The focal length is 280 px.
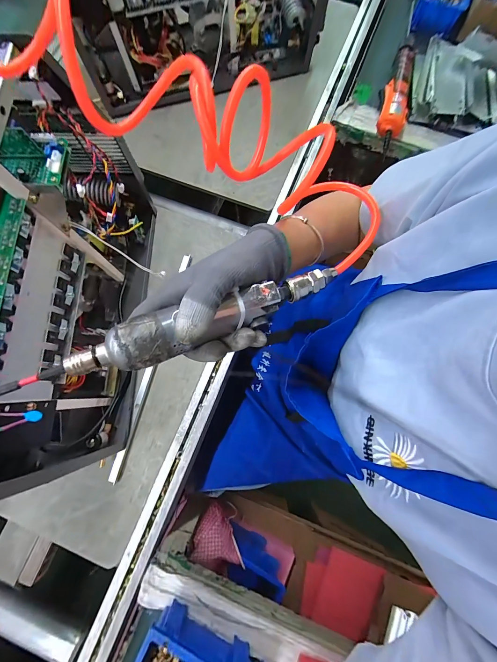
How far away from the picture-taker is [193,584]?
0.404 metres

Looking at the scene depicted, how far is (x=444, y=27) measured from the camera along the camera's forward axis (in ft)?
1.912

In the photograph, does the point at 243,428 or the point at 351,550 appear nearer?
the point at 243,428

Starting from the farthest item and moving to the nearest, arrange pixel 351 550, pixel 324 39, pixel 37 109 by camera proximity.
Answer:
pixel 351 550
pixel 324 39
pixel 37 109

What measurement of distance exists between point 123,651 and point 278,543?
43.7 centimetres

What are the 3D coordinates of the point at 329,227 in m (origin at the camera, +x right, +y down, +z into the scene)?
(0.105, -0.135, 0.365)

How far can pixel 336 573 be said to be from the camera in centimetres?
70.3

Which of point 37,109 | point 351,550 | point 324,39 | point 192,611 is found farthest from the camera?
point 351,550

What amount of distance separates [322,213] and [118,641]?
2.160ft

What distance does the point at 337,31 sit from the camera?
0.598 metres

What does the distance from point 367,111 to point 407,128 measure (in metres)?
0.089

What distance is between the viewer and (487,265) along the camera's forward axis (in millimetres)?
167

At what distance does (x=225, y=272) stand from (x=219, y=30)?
27.14 inches

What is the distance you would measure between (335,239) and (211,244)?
0.836ft

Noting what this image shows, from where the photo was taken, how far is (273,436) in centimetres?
57.1

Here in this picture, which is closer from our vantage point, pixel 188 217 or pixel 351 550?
pixel 188 217

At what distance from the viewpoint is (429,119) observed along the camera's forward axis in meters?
0.560

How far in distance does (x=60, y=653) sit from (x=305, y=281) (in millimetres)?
651

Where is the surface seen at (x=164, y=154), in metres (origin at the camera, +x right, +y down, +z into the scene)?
(-0.179, -0.379, 0.601)

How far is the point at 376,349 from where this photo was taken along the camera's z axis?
240 millimetres

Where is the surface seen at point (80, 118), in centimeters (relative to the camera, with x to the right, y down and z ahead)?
(-21.0, -26.6, 35.1)

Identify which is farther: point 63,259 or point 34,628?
point 34,628

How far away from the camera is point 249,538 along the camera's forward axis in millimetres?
644
